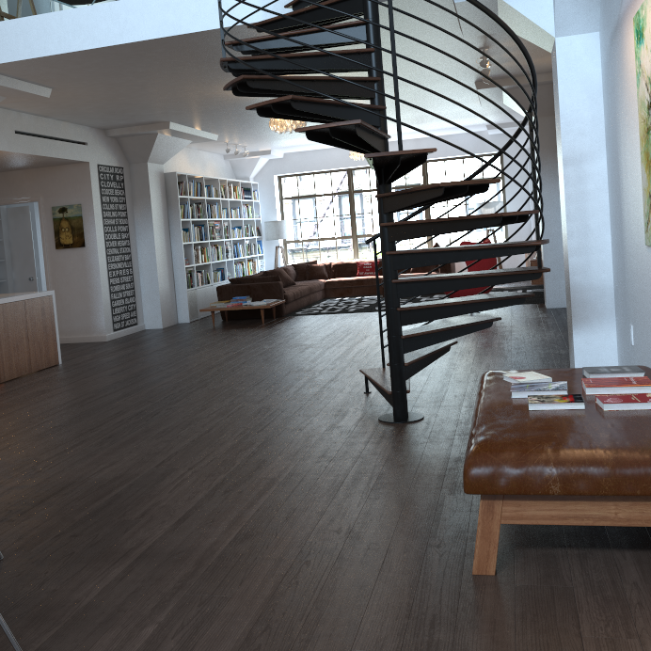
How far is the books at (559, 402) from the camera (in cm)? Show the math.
Edges: (528, 402), (584, 402)
True span ≈ 24.0 cm
Span in the image = 584 - 528 = 56 px
Focal length ≈ 830 px
Depth = focal length · true span / span in the image = 830 · 24.0 / 56 = 355.7 cm
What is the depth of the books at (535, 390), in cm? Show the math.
Edges: (510, 391), (567, 388)
True span ≈ 26.1 cm
Span in the image = √((567 - 510)² + (391 - 388)²) = 57 px
Depth = focal length · true span / span in the image = 830 · 26.1 / 57 = 380.1 cm
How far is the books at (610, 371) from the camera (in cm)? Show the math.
Edges: (583, 372), (644, 371)
True span ≈ 29.9 cm
Span in the image = √((644 - 583)² + (372 - 371)²) = 61 px
Depth = focal length · true span / span in the image = 830 · 29.9 / 61 = 406.8 cm
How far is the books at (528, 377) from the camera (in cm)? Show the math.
Edges: (503, 377), (551, 377)
True span ≈ 23.8 cm
Span in the image = 551 - 503 = 48 px
Depth = focal length · true span / span in the image = 830 · 23.8 / 48 = 411.5 cm
